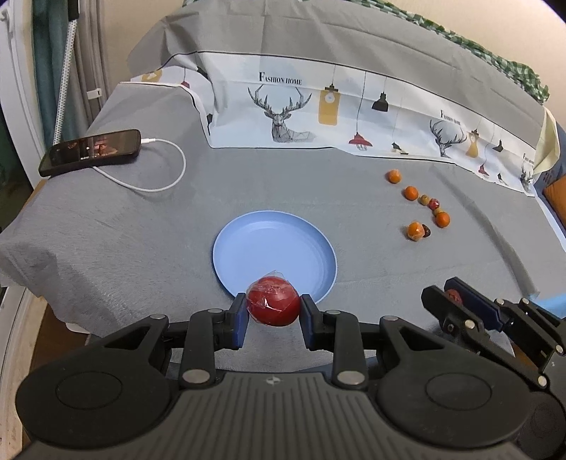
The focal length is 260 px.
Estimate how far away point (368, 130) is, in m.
0.756
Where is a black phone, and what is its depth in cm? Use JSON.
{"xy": [90, 151], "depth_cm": 29.0}
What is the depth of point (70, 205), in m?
0.244
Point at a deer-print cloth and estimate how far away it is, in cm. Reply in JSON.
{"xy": [336, 117], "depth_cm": 73.5}
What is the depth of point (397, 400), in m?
0.048
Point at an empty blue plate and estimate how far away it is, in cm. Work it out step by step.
Position in the image: (272, 248)
Opposite edges: (213, 249), (336, 260)
Size in pixels = √((336 - 213)² + (260 - 249)²) = 123 px
Physical size ≈ 19.9 cm
Distance from the camera = focal length · physical size / size in pixels = 260 · 19.9 / 123 = 42.1 cm
